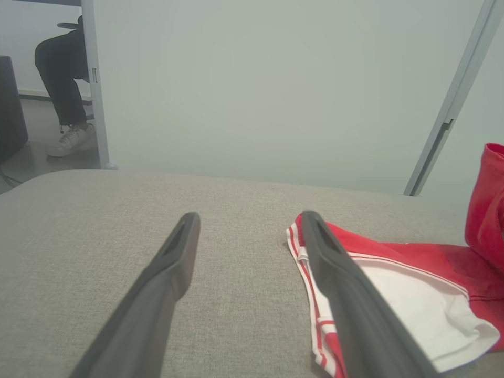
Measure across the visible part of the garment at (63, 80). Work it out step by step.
Actual size ~ 45.4 cm
Edge pixels: (58, 36), (68, 125)
Size in the image = sqrt((68 - 58)**2 + (125 - 36)**2) = 90 px
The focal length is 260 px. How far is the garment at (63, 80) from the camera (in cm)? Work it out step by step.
Depth = focal length * actual size / size in the image = 260 * 45.4 / 90 = 131.2 cm
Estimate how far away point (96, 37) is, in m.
0.621
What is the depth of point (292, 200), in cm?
43.0
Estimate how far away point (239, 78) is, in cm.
68.5
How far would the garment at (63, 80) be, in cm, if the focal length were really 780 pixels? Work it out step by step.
Depth = focal length * actual size / size in the image = 780 * 45.4 / 90 = 393.5 cm
